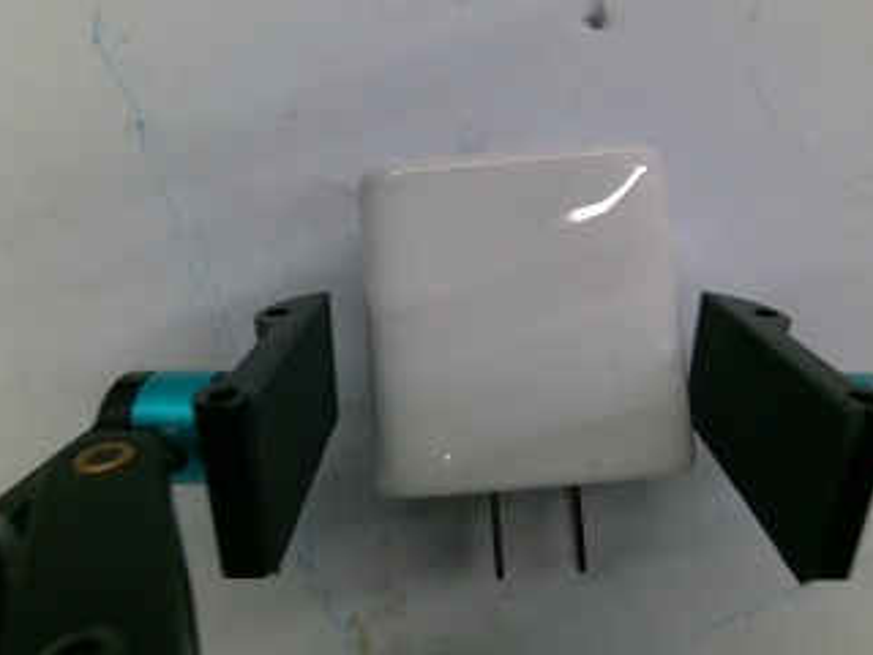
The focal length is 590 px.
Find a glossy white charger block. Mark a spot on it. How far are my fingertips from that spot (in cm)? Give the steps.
Where the fingertips would meet: at (514, 361), depth: about 11.2 cm
Glossy white charger block: at (527, 328), depth: about 8.6 cm
Forward = object depth - fingertip depth = 8.6 - 11.2 = -2.6 cm
Right of the fingertips: about -0.1 cm
Down from the fingertips: about -0.6 cm
Total distance = sqrt(forward^2 + right^2 + down^2) = sqrt((-2.6)^2 + (-0.1)^2 + (-0.6)^2) = 2.7 cm
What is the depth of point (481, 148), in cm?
11.6
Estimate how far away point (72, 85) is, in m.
0.118
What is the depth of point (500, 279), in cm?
8.7
